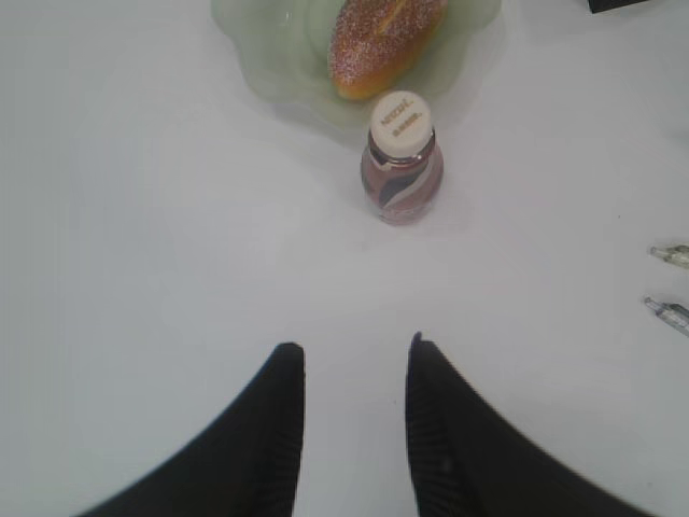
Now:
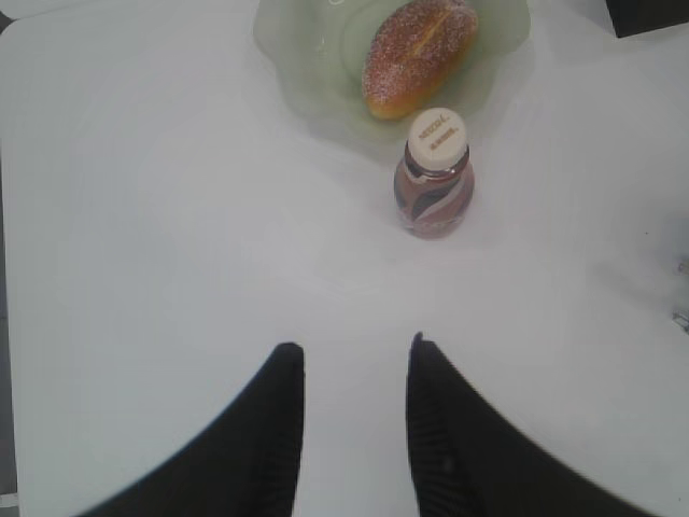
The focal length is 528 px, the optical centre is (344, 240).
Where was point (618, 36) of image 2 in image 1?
[592, 10]
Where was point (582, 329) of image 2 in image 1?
[555, 312]
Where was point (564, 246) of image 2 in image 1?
[537, 229]
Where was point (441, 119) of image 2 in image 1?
[405, 103]
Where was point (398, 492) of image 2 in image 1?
[372, 481]
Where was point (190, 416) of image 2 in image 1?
[157, 411]
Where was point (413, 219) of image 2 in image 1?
[381, 206]
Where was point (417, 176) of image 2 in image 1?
[382, 163]
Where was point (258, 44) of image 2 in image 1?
[217, 21]
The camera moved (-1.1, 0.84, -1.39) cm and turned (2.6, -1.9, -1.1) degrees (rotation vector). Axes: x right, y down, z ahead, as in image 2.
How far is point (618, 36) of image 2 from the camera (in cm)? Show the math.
Same point in image 1: (592, 10)
Lens distortion: small
Corrected for the turn = (592, 10) rotated by (-2.6, 1.9, 1.1) degrees = (613, 39)
Disparity in x = 613 - 618 = -5 px, too small to triangulate
Depth by eye: about 44.7 cm
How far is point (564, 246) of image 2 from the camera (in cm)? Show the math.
Same point in image 1: (537, 229)
Lens distortion: small
Corrected for the turn = (537, 229) rotated by (-2.6, 1.9, 1.1) degrees = (557, 257)
Disparity in y = 257 - 246 = 11 px
Pixels from centre = 257 - 240 = 17 px
Depth = (focal length * move down - pixels from centre * move ahead) / disparity = (528 * 0.84 - 17 * (-1.39)) / 11 = (443.52 - (-23.63)) / 11 = 467.15 / 11 = 42.5 cm
